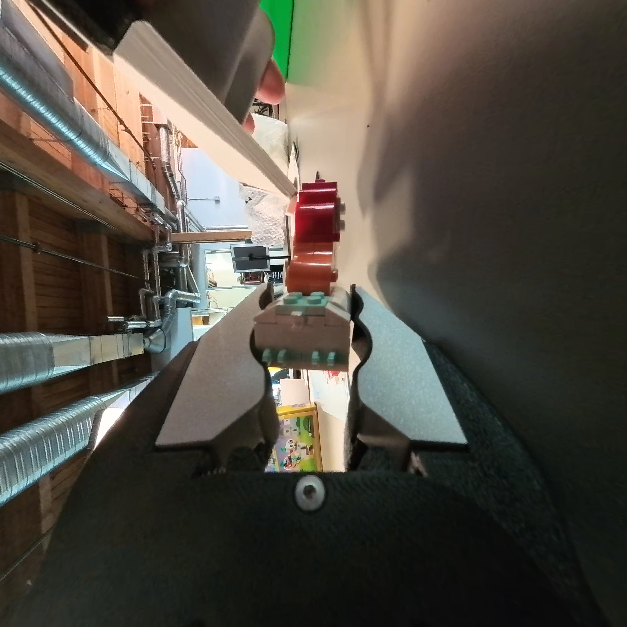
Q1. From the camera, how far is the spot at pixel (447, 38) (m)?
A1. 0.078 meters.

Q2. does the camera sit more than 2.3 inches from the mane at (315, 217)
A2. Yes.

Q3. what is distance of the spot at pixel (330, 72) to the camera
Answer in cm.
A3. 19.9 centimeters.

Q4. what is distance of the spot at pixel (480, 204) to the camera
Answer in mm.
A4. 72 millimeters.

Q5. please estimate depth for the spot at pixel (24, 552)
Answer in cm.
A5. 232.6 centimeters.

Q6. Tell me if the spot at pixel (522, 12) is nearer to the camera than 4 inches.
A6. Yes.

